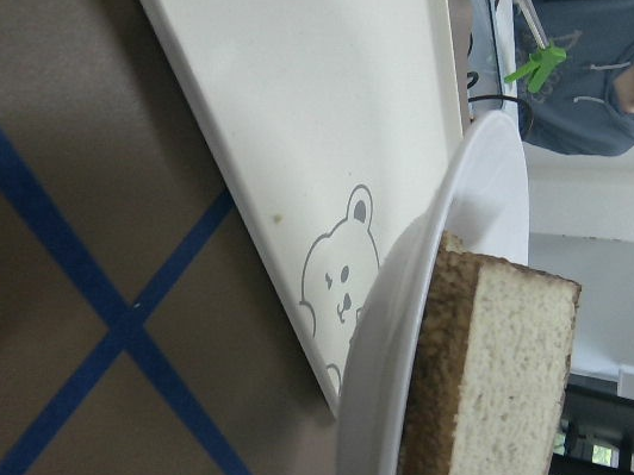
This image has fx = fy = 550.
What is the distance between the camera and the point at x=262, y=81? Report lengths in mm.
I'd estimate 239mm.

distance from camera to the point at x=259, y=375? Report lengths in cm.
About 26.1cm.

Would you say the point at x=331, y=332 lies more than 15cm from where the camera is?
yep

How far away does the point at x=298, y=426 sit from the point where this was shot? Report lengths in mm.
Roughly 298mm.

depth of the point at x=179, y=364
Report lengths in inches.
About 8.3in from the camera.

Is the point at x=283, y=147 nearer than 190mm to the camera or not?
nope

